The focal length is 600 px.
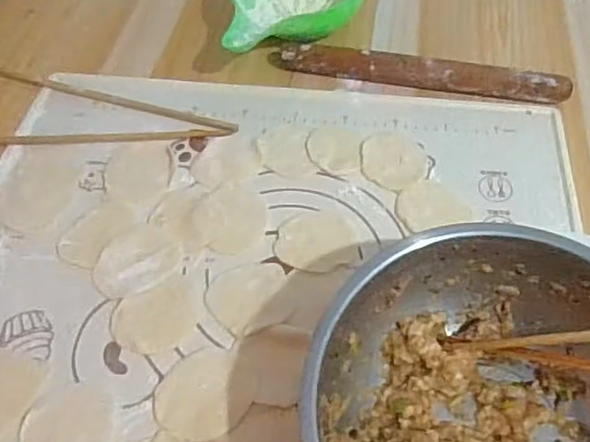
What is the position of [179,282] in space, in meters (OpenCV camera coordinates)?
(-0.086, 0.046, 0.472)

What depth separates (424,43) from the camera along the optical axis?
0.63 m

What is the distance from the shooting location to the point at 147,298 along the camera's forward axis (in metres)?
0.47

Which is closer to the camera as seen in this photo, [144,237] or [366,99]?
[144,237]

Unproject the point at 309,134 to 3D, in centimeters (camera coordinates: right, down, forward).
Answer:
(1.4, -8.0, 55.1)

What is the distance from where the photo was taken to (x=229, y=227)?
497 millimetres

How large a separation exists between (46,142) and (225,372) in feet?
0.92

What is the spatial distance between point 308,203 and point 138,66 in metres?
0.24

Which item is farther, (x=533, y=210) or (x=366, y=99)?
(x=366, y=99)

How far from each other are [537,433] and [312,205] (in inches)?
9.49

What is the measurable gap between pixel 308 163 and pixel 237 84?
126 mm

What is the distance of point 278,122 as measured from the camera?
563 millimetres

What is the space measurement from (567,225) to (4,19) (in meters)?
0.60

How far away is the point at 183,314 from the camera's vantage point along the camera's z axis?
457mm

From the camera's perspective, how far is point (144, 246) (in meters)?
0.49

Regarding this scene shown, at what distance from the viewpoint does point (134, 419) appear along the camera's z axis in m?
0.42

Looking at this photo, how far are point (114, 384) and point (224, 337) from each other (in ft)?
0.26

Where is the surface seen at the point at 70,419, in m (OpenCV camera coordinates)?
(-0.145, 0.128, 0.420)

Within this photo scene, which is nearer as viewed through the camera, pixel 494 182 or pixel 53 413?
pixel 53 413

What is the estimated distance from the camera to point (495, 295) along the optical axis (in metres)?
0.42

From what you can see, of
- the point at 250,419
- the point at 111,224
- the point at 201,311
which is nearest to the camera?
the point at 250,419

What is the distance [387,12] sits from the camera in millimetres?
664

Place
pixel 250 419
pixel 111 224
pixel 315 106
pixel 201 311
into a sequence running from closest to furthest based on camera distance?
1. pixel 250 419
2. pixel 201 311
3. pixel 111 224
4. pixel 315 106
